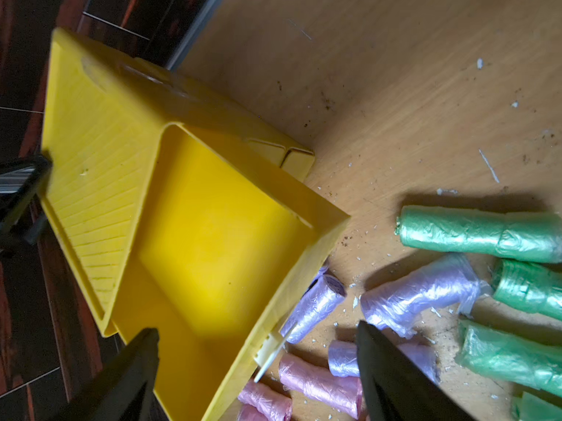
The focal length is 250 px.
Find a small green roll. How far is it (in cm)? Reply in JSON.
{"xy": [538, 371], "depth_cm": 19.4}
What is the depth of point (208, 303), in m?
0.232
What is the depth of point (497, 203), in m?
0.224
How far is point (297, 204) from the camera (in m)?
0.119
